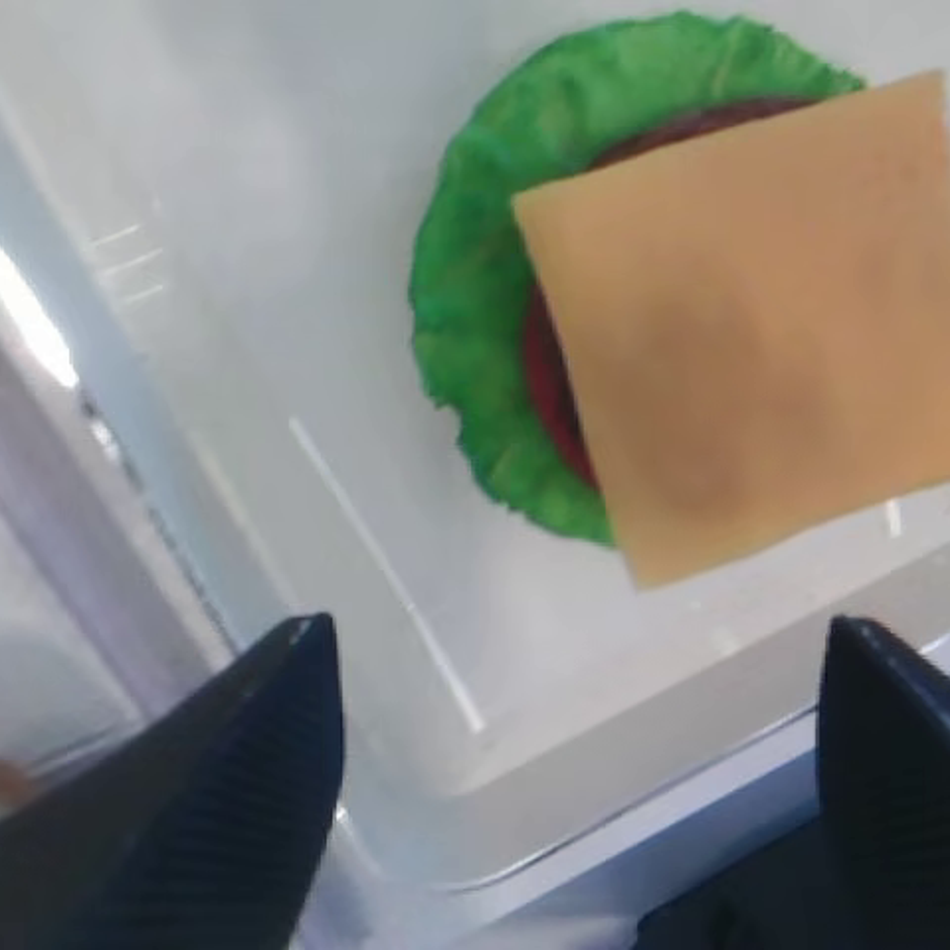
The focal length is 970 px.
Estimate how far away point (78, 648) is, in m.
0.218
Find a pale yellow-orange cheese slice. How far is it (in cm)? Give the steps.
Location: (760, 285)
Opposite edges: (725, 131), (842, 511)
Span in pixels = sqrt((842 - 725)**2 + (511 - 131)**2) = 398 px
Real span ~ 8.1 cm
Distance from the camera = focal length * real span / span in pixels = 970 * 8.1 / 398 = 19.7 cm
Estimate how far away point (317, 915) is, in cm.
25.6
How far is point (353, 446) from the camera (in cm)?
22.3
